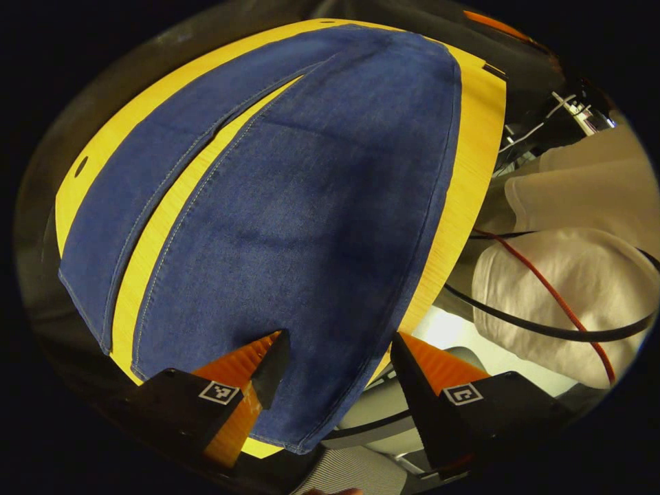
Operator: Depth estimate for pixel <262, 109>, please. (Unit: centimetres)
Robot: Roughly 16.0 centimetres.
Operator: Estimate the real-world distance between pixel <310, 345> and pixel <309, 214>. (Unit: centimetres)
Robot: Approximately 9.2 centimetres.
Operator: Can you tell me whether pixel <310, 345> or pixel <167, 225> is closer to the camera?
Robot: Pixel <310, 345> is nearer.
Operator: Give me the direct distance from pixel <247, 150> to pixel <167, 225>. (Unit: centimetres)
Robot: Somewhere around 9.4 centimetres.
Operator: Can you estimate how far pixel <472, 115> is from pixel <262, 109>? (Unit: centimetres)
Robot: Roughly 21.9 centimetres in a straight line.
